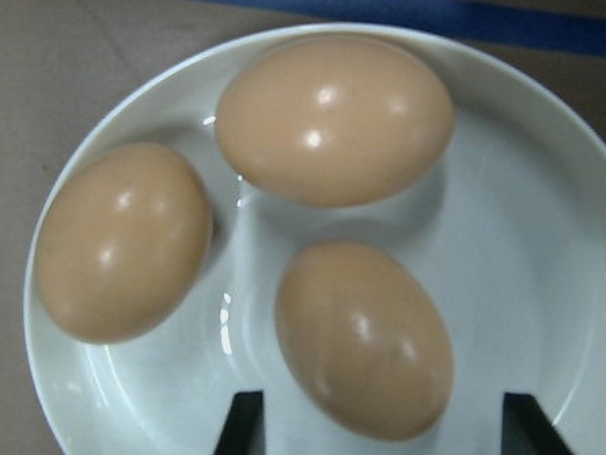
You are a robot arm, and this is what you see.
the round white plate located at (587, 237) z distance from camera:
17 centimetres
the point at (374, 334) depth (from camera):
16 centimetres
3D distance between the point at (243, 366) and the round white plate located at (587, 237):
11 centimetres
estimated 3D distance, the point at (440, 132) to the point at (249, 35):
5 centimetres
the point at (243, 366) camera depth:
20 centimetres
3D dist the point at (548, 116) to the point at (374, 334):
7 centimetres
